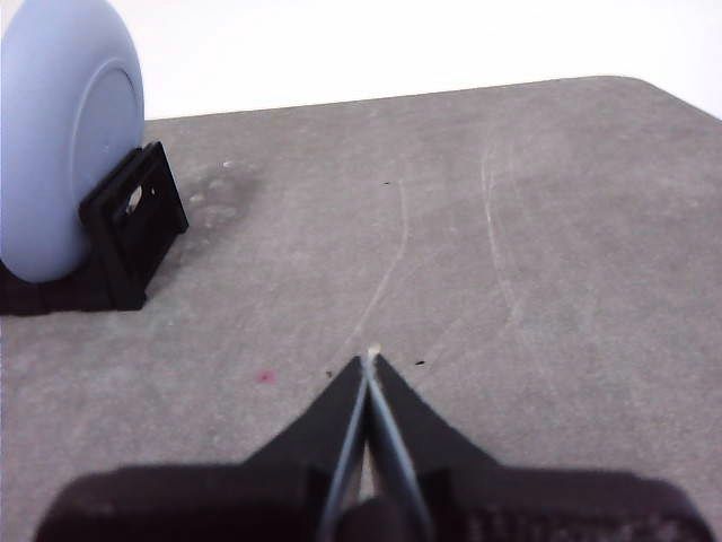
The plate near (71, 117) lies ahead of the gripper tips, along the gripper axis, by 18.4cm.
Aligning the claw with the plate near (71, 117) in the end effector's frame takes 16.7cm to the left and 4.8cm up.
